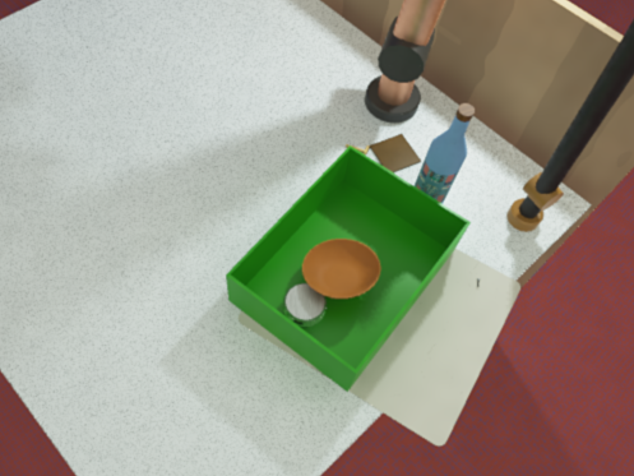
* **the bowl at <341, 268> depth (from camera):** 4ft
* **sensor-to-tile at <396, 153> distance:** 5ft
* **closer to viewer the spot at <160, 170> vs the can at <304, 305>:** the can at <304, 305>
